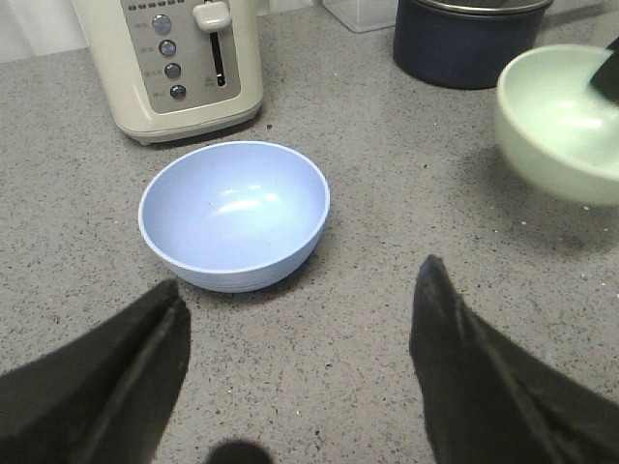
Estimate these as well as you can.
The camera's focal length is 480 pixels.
more remote of the spot at pixel <473, 144> and the spot at pixel <205, 413> ... the spot at pixel <473, 144>
sensor-to-spot at pixel <217, 82> distance ... 44 cm
the spot at pixel <116, 420>–the spot at pixel <473, 144> distance ... 44 cm
the spot at pixel <613, 420> z-depth ... 7 cm
camera depth of the spot at pixel <116, 420> ... 8 cm
